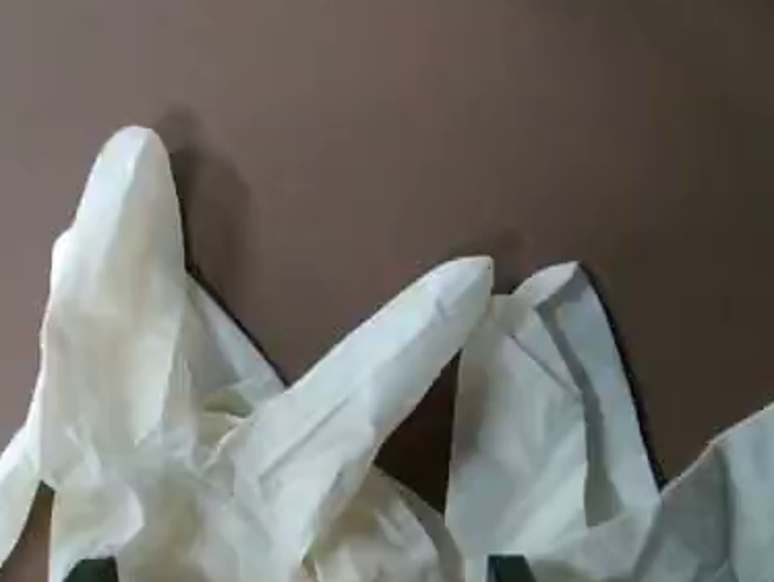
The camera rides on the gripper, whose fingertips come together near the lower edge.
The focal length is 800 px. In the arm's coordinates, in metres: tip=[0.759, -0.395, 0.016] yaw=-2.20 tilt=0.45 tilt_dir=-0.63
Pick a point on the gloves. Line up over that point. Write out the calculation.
Gloves: at (309, 522)
Spot straight below the gripper: (308, 578)
Error right in the picture ~ 0.001 m
Error up in the picture ~ 0.009 m
Picture right, in the arm's axes = (cos(yaw), sin(yaw)) = (cos(-2.20), sin(-2.20)) = (-0.589, -0.808)
Picture up, in the arm's axes = (-sin(yaw), cos(yaw)) = (0.808, -0.589)
Move = error right * picture right + error up * picture up = 0.001 * (-0.589, -0.808) + 0.009 * (0.808, -0.589) = (0.007, -0.006) m
Goal = tip + move = (0.759, -0.395) + (0.007, -0.006) = (0.766, -0.401) m
Length of the move = sqrt(0.007**2 + (-0.006)**2) = 0.009 m
Already lined up (within 0.02 m)? 0.009 < 0.02, so yes
